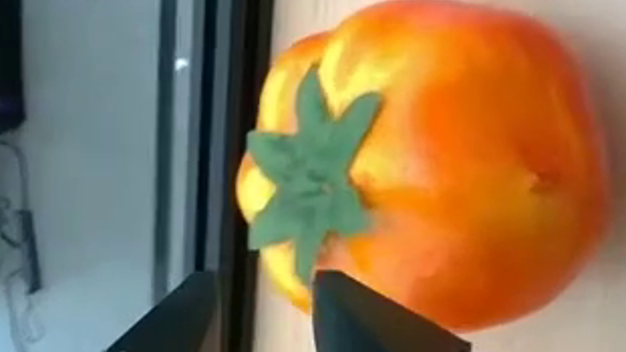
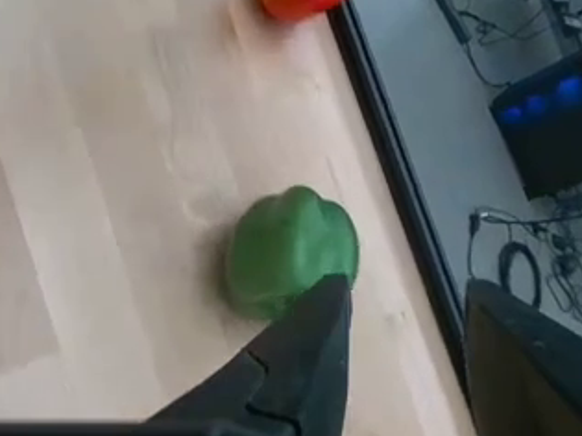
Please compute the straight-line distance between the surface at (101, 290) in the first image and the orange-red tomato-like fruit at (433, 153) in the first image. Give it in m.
about 1.873 metres
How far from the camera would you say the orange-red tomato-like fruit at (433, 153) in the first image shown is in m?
about 0.121 metres
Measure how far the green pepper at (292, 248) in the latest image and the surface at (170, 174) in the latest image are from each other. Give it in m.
about 0.099 metres
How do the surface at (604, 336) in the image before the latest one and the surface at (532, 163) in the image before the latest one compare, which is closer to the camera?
the surface at (532, 163) in the image before the latest one
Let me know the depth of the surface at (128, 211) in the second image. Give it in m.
about 0.365 metres
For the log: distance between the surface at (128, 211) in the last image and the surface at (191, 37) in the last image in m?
about 0.144 metres
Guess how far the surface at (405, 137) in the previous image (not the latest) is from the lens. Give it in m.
about 0.123 metres
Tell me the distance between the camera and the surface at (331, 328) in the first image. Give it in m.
about 0.098 metres
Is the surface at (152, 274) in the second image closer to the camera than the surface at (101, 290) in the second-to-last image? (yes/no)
yes
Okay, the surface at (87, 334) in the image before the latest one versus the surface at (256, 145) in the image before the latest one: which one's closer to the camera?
the surface at (256, 145) in the image before the latest one
